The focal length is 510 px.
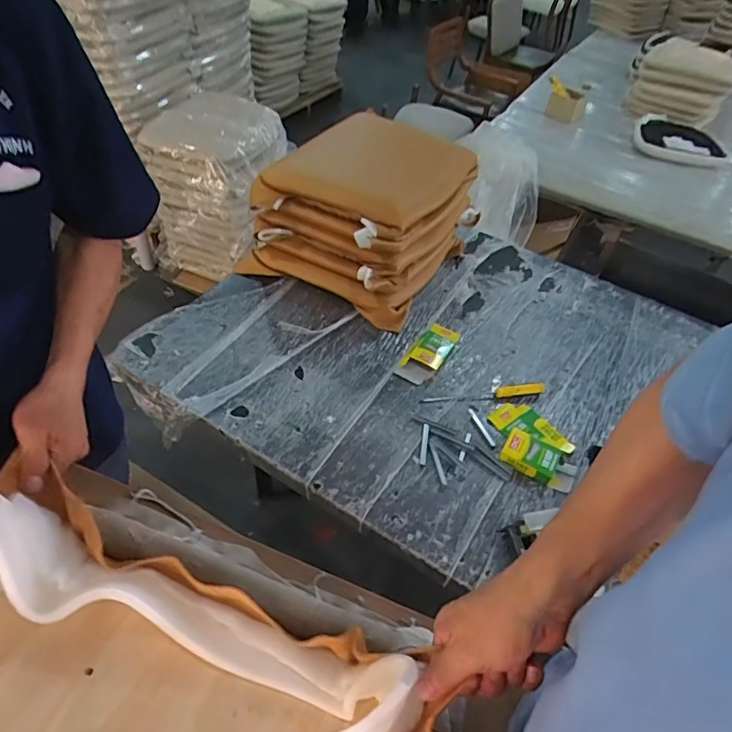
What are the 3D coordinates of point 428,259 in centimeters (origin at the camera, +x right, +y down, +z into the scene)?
(17.1, -29.3, 139.9)

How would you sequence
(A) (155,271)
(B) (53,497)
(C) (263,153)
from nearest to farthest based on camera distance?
(B) (53,497)
(C) (263,153)
(A) (155,271)

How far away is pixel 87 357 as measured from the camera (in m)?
0.584

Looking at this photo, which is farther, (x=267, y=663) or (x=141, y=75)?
(x=141, y=75)

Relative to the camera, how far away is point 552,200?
216.5 centimetres

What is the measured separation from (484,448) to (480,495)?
0.365 ft

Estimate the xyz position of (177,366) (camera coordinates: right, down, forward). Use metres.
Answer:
(-0.429, 0.001, 1.157)

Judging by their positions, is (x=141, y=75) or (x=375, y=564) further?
(x=141, y=75)

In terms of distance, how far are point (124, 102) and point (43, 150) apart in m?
2.088

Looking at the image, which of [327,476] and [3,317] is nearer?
[3,317]

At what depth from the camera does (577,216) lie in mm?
2309

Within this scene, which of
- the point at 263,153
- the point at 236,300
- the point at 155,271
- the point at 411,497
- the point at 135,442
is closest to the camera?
the point at 411,497

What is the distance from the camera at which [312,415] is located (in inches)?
43.73

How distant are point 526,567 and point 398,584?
1.432 m

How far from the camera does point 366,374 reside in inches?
47.83

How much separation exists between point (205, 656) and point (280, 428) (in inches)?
24.45

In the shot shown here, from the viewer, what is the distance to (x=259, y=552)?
0.606 metres

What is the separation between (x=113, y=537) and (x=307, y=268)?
0.955 m

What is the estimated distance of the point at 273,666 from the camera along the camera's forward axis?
0.480 m

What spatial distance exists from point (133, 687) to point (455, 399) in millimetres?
855

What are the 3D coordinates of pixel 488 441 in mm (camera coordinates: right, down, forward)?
(265, 164, 1103)

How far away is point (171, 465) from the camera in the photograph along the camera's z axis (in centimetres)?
171.3

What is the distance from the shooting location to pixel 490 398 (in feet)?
3.872
